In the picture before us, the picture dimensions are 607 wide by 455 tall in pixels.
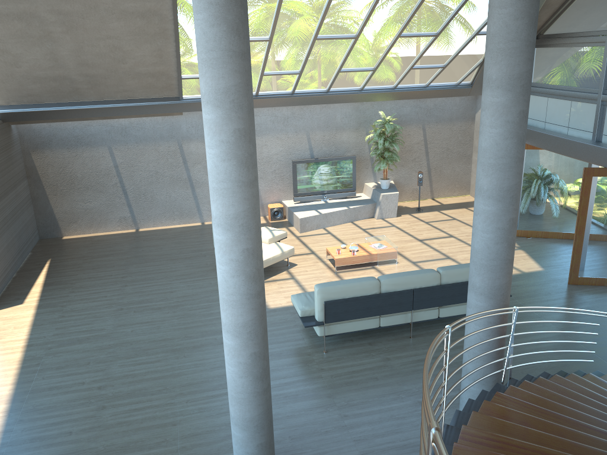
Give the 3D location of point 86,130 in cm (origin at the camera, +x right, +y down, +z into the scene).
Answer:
(-472, -211, 1144)

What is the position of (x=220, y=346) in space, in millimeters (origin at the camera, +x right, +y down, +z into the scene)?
(-1145, 1642, 7228)

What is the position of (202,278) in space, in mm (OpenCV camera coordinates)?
(-1821, 924, 9470)

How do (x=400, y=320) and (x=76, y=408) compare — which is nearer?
(x=76, y=408)

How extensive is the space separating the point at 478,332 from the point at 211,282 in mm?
5997

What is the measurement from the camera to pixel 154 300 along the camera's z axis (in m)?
8.69

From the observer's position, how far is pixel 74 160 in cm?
1156

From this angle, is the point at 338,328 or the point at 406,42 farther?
the point at 406,42

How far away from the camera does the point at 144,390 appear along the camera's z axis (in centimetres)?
634

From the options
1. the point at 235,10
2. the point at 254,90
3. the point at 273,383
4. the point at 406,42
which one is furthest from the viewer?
the point at 254,90

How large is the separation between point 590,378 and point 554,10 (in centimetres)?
666

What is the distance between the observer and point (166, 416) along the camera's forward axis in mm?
5866

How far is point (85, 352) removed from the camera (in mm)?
7213

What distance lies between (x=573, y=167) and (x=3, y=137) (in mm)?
11134

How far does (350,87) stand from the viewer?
36.8ft

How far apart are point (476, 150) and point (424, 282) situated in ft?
24.9

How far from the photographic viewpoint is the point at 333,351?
7023 millimetres

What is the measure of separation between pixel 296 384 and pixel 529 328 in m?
3.49

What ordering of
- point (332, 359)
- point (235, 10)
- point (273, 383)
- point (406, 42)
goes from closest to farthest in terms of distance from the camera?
1. point (235, 10)
2. point (273, 383)
3. point (332, 359)
4. point (406, 42)

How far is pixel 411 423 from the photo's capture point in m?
5.61

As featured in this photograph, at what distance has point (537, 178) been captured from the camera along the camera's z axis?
10569mm

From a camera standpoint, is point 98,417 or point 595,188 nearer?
point 98,417

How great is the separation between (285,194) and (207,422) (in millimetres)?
7825
